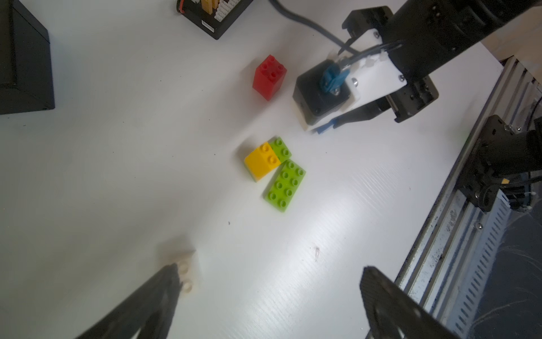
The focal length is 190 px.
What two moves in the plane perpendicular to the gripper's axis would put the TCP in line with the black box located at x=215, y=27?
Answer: The in-plane displacement from the gripper axis to the black box located at x=215, y=27 amounts to 3.1 in left and 5.3 in up.
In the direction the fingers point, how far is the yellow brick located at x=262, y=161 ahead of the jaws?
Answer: To be level with the yellow brick located at x=262, y=161, the gripper must still advance 5.8 in.
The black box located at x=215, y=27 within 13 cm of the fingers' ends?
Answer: No.
